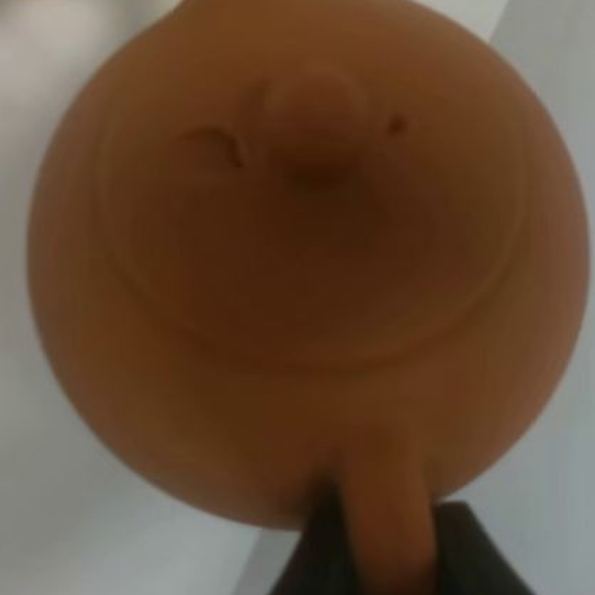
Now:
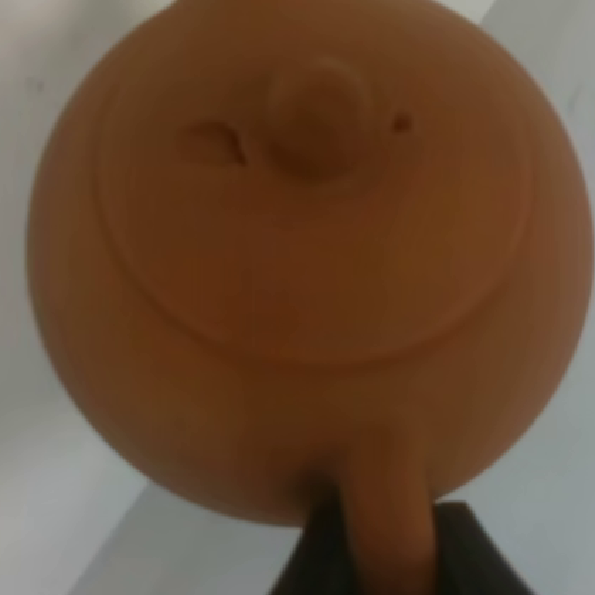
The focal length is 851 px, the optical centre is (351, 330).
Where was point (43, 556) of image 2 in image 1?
[192, 571]
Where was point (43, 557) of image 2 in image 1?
[192, 572]
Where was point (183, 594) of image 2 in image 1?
hidden
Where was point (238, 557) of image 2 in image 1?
hidden
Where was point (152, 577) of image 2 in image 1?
hidden
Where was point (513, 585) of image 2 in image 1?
on the gripper
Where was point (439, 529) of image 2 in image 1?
on the gripper
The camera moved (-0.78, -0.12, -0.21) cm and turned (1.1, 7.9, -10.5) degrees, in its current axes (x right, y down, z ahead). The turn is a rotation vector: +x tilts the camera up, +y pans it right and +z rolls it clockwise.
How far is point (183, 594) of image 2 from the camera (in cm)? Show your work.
In image 1: hidden, so can't triangulate
Depth ≈ 35.9 cm
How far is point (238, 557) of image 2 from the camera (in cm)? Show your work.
In image 1: hidden, so can't triangulate
Depth ≈ 35.5 cm
